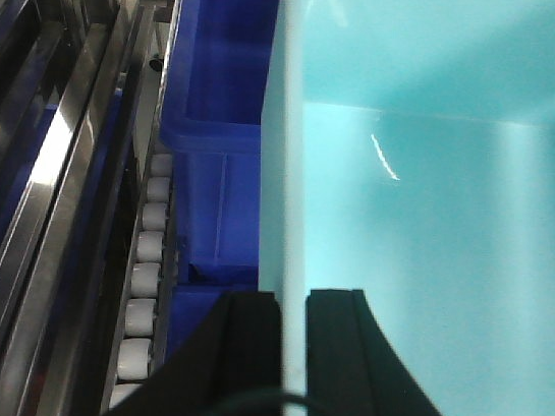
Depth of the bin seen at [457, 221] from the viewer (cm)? 22.7 cm
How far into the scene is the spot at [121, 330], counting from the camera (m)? 0.437 m
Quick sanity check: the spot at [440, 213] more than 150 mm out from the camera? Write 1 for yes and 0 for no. 1
